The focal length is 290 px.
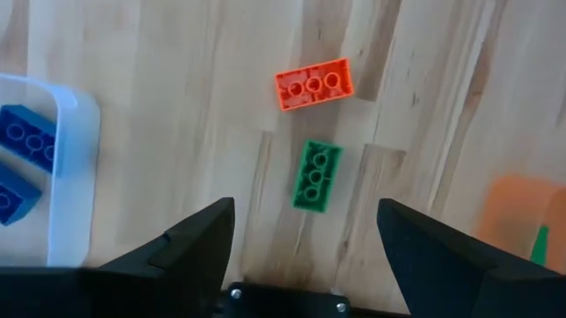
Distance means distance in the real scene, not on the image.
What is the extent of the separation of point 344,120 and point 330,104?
0.020 m

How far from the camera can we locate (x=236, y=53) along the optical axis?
26.1 centimetres

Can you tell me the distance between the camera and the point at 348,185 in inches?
11.43

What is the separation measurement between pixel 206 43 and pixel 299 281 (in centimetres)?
25.3

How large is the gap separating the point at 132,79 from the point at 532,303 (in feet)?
0.953

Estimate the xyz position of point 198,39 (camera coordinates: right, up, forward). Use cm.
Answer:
(-7.4, 10.5, 25.6)

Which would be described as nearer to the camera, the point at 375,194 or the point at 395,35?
the point at 395,35

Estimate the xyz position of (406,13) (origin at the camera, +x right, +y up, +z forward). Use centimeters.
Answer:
(11.3, 13.3, 26.4)

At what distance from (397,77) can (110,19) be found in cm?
26.1

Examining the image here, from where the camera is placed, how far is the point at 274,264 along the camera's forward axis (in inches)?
11.82

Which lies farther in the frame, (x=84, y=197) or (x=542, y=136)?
(x=542, y=136)

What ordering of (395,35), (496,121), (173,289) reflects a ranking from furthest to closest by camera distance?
1. (496,121)
2. (395,35)
3. (173,289)

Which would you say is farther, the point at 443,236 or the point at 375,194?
the point at 375,194

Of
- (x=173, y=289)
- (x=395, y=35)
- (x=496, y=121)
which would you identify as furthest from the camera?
(x=496, y=121)

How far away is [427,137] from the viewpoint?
0.942 feet

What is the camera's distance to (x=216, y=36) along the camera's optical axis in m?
0.257

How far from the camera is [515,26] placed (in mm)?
273

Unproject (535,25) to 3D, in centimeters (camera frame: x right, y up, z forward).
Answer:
(24.1, 12.8, 27.4)

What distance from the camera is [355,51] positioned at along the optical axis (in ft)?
0.877

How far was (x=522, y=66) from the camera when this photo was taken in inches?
11.04

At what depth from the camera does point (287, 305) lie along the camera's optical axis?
0.930 ft

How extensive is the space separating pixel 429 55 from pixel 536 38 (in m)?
0.107

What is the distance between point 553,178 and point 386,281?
0.692 feet
